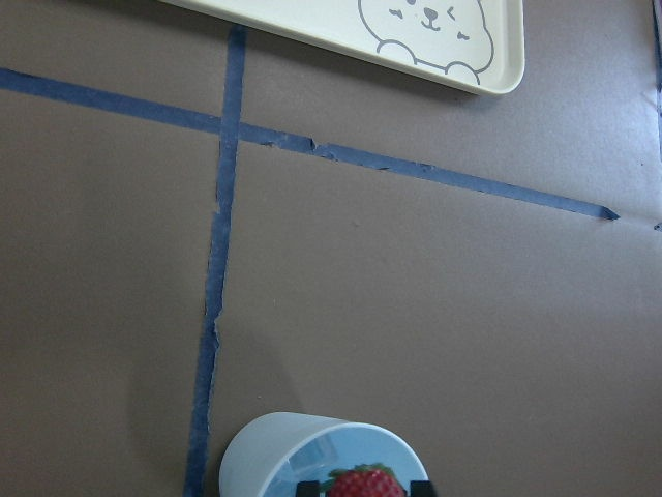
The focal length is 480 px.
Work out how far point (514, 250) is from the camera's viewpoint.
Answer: 33.9 centimetres
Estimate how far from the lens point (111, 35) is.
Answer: 23.6 centimetres
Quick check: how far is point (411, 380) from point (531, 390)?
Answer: 10.0 centimetres
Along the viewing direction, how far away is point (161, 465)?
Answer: 22.3 centimetres
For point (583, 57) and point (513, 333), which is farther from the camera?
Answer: Point (583, 57)
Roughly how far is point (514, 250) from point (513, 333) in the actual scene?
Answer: 5.8 centimetres
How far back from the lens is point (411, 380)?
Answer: 28.9 centimetres
